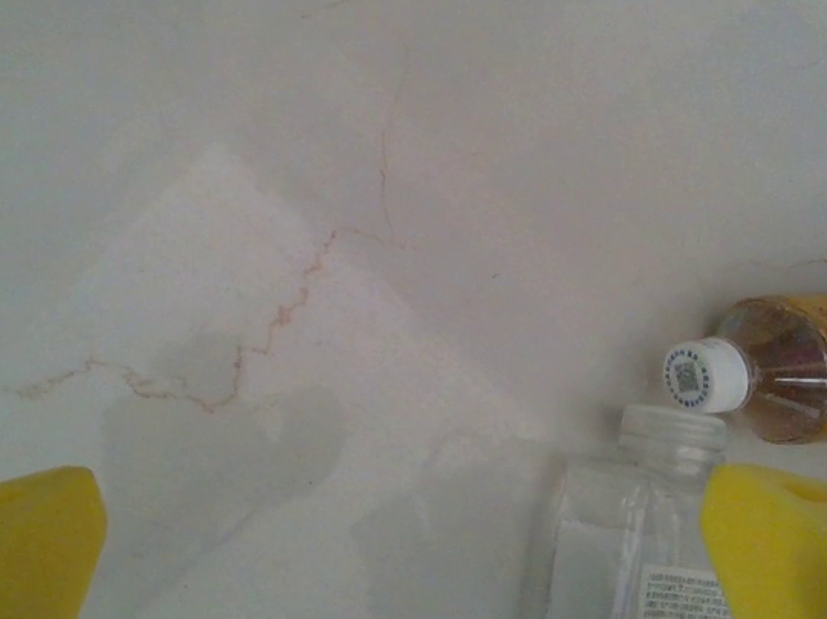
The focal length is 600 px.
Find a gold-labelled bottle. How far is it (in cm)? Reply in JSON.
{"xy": [786, 361], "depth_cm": 25.0}
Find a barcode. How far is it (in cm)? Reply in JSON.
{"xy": [685, 372], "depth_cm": 24.8}
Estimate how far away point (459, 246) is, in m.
0.261
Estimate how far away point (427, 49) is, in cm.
27.1
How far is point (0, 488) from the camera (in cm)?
8.3
